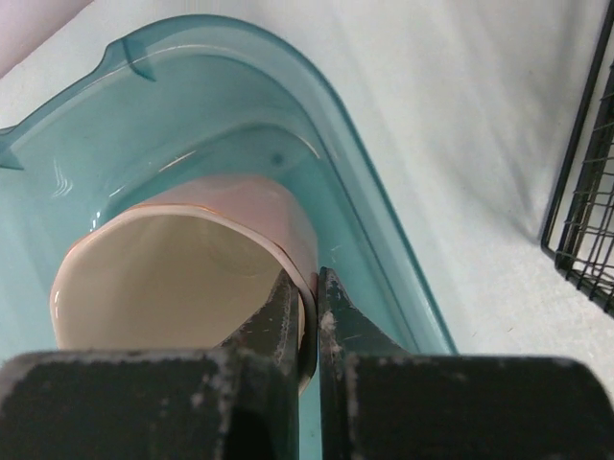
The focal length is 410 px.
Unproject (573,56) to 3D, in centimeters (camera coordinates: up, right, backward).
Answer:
(8.7, 13.3, -20.3)

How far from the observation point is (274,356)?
74mm

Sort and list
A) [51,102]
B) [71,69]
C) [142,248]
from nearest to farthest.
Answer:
1. [142,248]
2. [51,102]
3. [71,69]

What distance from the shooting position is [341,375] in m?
0.040

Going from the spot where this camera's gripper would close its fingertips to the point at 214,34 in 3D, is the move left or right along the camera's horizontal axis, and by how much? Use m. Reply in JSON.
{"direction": "left", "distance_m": 0.039}

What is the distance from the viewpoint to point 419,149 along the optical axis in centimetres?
23.2

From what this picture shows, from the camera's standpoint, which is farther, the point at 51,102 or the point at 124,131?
the point at 124,131

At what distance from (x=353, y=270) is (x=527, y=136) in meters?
0.121

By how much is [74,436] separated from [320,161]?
226 millimetres

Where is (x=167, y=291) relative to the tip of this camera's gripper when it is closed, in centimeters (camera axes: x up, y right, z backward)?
(-0.7, -5.7, -1.6)

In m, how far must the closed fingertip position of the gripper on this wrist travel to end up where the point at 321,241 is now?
0.106

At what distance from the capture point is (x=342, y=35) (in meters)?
0.235

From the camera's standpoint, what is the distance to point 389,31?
8.96 inches

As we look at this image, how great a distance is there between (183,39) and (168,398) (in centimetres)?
17.4

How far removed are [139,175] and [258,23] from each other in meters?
0.126

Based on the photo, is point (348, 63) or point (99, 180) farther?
point (99, 180)

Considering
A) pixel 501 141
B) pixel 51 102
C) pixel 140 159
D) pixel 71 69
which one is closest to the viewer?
pixel 51 102

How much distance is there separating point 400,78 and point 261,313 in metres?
0.178

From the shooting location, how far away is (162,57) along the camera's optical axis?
0.589ft

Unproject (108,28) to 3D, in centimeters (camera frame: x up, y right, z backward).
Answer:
(13.7, -13.5, -28.0)

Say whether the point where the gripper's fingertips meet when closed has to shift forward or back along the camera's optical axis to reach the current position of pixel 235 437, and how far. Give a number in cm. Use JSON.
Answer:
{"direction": "back", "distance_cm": 11.8}

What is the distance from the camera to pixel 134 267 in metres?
0.152

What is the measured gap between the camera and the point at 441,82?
0.732 ft

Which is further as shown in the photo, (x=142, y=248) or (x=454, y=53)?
(x=454, y=53)

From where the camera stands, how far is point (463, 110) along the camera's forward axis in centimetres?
22.2

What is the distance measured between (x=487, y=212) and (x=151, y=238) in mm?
174

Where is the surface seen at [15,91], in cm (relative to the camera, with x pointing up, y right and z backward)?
(10.5, -22.0, -31.2)
